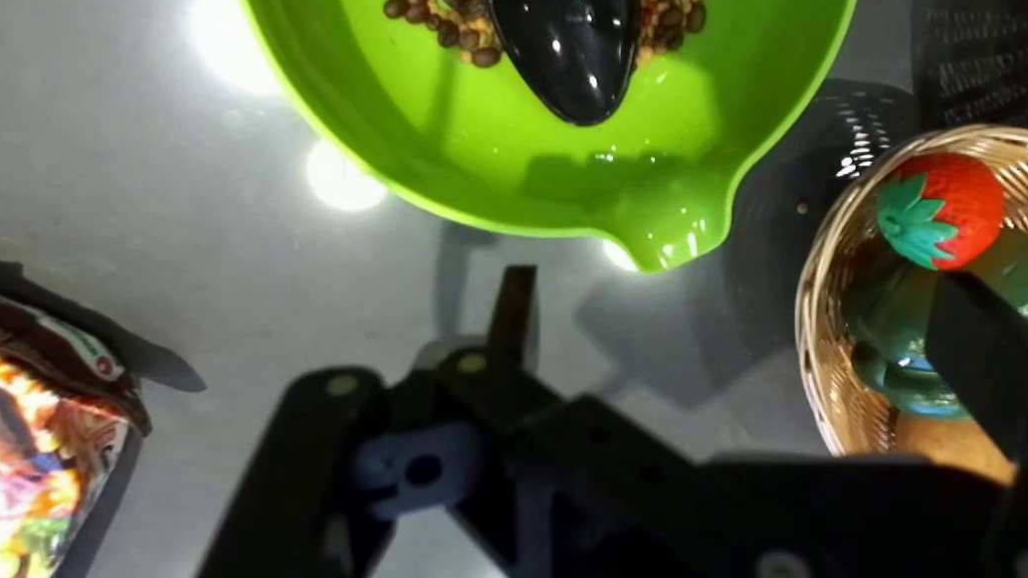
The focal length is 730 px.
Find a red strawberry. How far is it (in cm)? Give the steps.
Pixel: (941, 198)
Opposite edges: (898, 252), (984, 165)
Span in pixels = sqrt((984 - 898)^2 + (252 - 165)^2) = 122 px
True span: about 4.5 cm
Depth = focal length * true span / span in pixels = 730 * 4.5 / 122 = 26.9 cm
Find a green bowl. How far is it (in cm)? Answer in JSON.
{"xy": [441, 123], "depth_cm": 27.6}
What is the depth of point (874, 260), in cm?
33.0
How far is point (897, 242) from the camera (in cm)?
28.6
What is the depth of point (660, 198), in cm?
25.5
